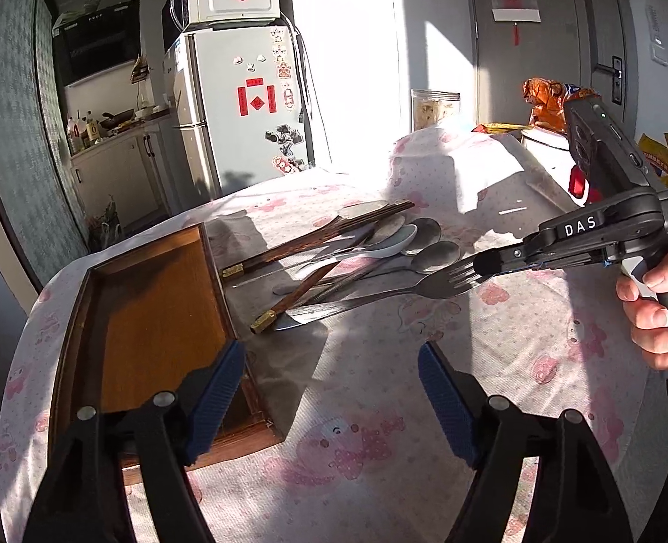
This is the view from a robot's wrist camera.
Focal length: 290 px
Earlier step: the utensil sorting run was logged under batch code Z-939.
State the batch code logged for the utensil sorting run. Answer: Z-939
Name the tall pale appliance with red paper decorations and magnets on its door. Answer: It is a refrigerator.
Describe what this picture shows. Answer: A hand-held gripper marked DAS is at a fork beside a pile of utensils and an empty wooden tray on a pink-patterned tablecloth, with a fridge and kitchen counter behind.
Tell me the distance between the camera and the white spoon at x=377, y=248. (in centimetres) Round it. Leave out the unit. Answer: 28
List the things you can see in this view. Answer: There is a wooden tray, a pile of spoons and other utensils, a fork, a patterned tablecloth, a fridge, a jar, snack packaging, a hand and black grippers.
